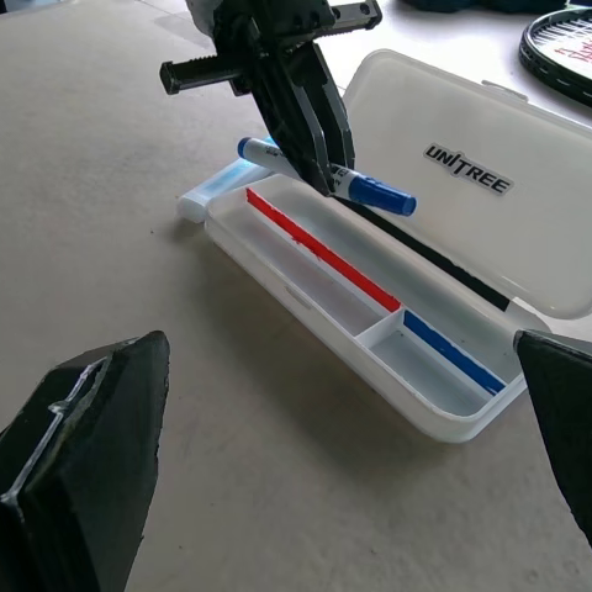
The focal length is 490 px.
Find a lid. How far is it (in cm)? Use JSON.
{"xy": [543, 204], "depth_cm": 24.2}
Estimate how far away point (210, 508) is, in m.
0.191
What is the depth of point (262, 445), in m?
0.209
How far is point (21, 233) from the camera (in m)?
0.297
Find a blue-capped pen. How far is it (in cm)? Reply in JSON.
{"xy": [357, 188], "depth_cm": 23.8}
